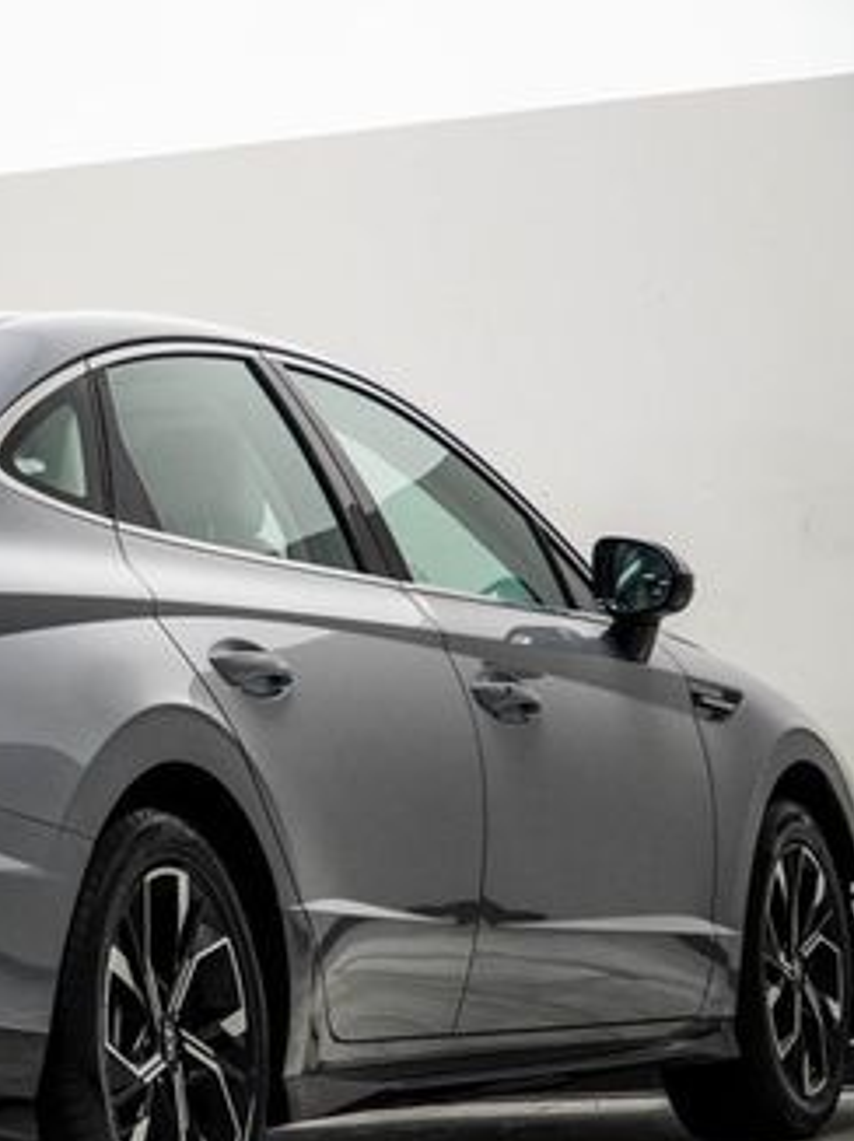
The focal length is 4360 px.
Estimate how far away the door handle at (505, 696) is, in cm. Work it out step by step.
Edges: (470, 691), (542, 702)
Physical size ~ 11.8 cm
Apparent size = sqrt((542 - 470)**2 + (702 - 691)**2) = 73 px
Depth = focal length * physical size / apparent size = 4360 * 11.8 / 73 = 704.8 cm
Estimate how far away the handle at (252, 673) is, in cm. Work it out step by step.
Edges: (210, 648), (291, 688)
Physical size ~ 12.9 cm
Apparent size = sqrt((291 - 210)**2 + (688 - 648)**2) = 90 px
Depth = focal length * physical size / apparent size = 4360 * 12.9 / 90 = 624.9 cm
